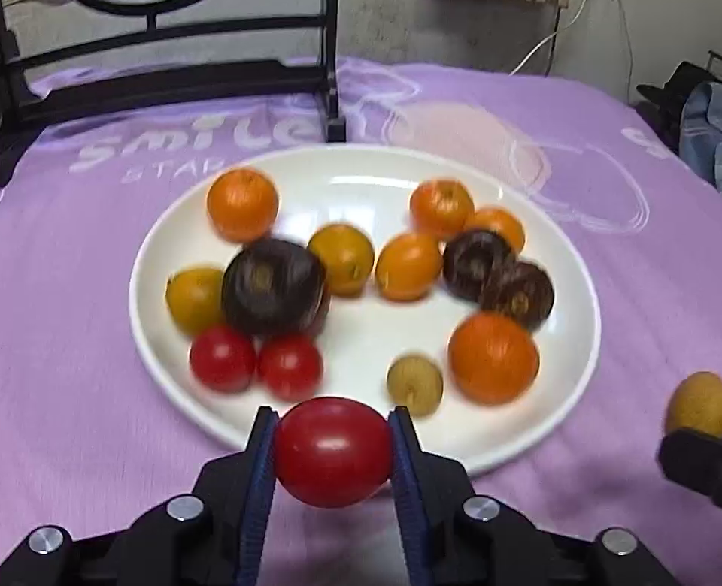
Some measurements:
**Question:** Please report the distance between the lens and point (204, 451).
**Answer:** about 0.191 m

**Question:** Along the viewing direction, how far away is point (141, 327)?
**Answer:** about 0.196 m

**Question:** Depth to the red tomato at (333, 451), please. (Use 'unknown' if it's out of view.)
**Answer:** about 0.101 m

